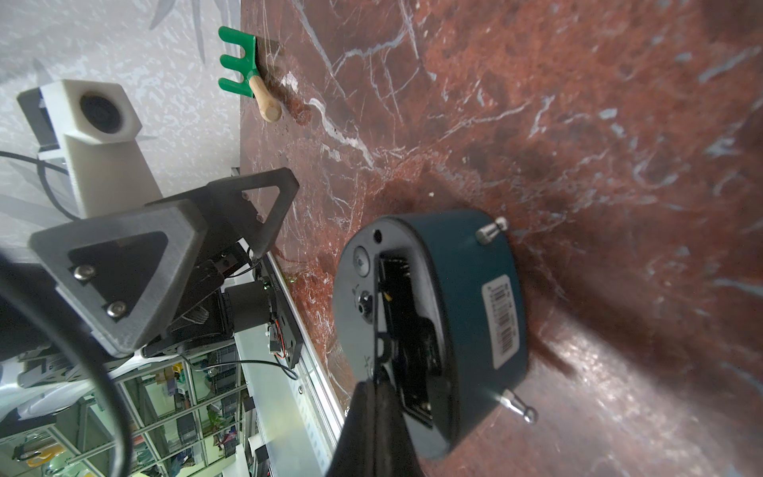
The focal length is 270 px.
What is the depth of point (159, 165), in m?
0.515
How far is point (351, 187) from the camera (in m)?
0.214
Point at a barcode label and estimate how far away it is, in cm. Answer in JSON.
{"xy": [496, 290], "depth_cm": 10.2}
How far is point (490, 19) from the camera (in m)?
0.112
